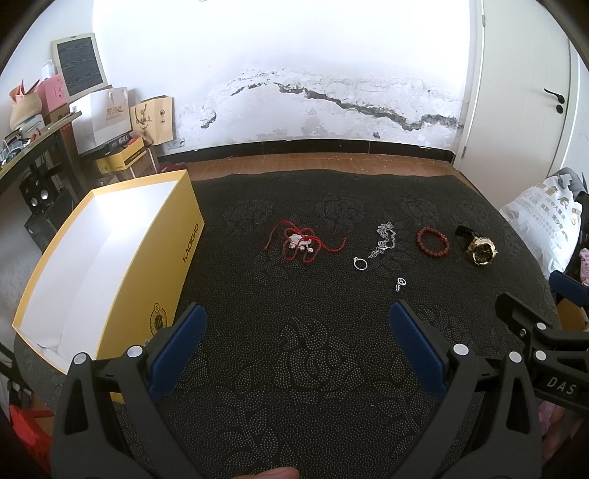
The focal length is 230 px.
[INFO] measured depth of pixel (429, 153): 61.6 inches
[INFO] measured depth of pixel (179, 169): 54.3 inches
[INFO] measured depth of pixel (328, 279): 11.6 inches
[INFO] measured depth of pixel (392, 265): 12.0 inches
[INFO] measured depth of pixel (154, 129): 47.6 inches
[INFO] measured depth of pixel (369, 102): 52.6 inches
